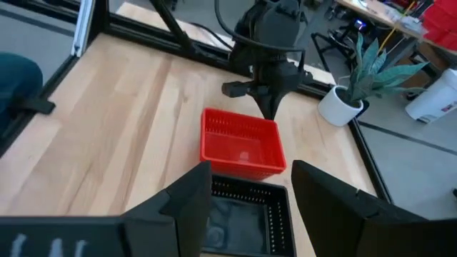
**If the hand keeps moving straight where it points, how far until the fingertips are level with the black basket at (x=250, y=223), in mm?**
212

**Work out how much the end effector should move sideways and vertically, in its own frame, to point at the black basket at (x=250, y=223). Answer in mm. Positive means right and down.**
24, 228

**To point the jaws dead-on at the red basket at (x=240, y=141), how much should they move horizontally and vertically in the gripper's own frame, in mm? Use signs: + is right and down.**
12, 138

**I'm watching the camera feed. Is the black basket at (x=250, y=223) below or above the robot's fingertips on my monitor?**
below

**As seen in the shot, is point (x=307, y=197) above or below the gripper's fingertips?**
below

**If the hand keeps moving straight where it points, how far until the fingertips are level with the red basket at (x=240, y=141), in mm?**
351

